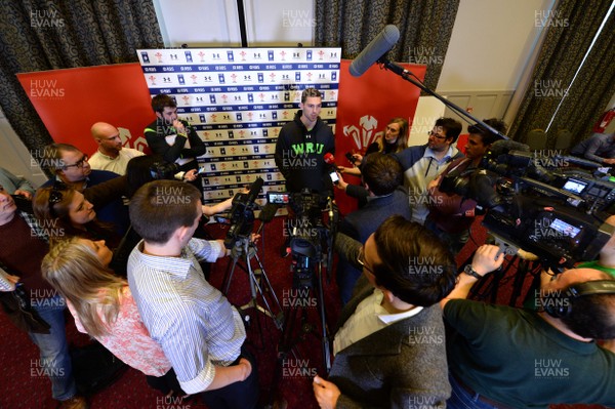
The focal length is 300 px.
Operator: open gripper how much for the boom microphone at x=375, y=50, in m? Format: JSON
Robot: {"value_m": 0.09}
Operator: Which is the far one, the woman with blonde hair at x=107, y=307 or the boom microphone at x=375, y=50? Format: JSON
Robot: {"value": "boom microphone"}
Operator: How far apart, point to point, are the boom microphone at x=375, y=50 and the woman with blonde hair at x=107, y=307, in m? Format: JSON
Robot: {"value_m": 1.66}
